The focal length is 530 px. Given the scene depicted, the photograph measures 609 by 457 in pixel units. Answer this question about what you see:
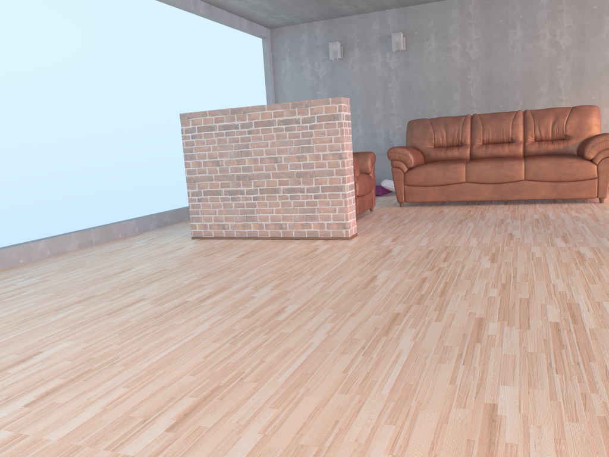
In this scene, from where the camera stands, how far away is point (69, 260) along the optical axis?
3.92 metres

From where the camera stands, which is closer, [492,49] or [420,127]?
[420,127]

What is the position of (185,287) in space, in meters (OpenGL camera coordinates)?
(-0.65, -0.32, -2.88)

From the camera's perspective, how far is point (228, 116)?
4201 mm

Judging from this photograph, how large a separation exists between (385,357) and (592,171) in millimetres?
4147

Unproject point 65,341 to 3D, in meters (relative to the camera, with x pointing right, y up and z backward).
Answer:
(-0.97, -0.46, -2.14)

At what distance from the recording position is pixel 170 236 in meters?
4.76

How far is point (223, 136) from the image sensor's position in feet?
13.9

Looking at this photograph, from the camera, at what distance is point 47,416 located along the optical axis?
1.51 meters

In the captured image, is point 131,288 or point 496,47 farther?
point 496,47

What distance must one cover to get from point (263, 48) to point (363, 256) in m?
5.33

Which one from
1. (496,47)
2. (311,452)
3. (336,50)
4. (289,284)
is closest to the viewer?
(311,452)

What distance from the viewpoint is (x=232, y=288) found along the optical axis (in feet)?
9.15

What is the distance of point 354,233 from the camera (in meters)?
4.11

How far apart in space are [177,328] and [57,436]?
833mm

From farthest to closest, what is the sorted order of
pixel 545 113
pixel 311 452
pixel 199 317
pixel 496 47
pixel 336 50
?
pixel 336 50 > pixel 496 47 > pixel 545 113 > pixel 199 317 > pixel 311 452

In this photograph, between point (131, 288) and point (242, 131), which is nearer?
point (131, 288)

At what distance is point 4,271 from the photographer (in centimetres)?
366

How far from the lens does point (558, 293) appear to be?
234cm

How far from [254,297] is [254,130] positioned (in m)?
1.91

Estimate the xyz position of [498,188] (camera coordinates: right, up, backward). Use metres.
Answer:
(1.96, 0.40, -5.33)

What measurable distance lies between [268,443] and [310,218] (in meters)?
2.85

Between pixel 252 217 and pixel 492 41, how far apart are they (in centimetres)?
436
